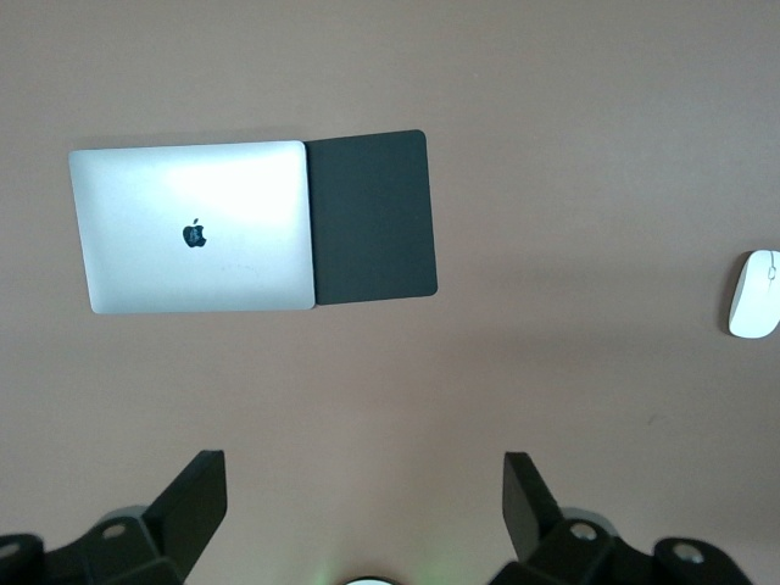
Suppose someone exchanges the positions of the mouse at (753, 317) and the laptop at (190, 228); where would the mouse at (753, 317) sit relative to the laptop at (190, 228) in the photo, left or right?
(A) right
(B) left
=> B
If you average the pixel positions of the mouse at (753, 317) and the laptop at (190, 228), is the result to the left or right of the mouse at (753, 317)?
(A) left
(B) right
=> A
